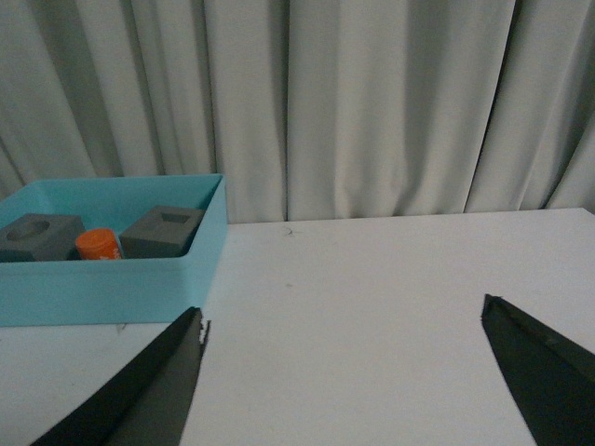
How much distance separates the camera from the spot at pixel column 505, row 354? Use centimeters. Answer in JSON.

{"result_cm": 9.1}

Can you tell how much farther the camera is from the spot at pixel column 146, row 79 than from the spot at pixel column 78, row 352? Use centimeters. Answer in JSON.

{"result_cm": 11.3}

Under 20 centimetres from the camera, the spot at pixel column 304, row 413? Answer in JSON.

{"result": false}

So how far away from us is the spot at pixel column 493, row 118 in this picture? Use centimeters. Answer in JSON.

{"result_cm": 57.3}

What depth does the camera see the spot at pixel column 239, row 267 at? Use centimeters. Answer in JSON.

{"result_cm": 55.4}

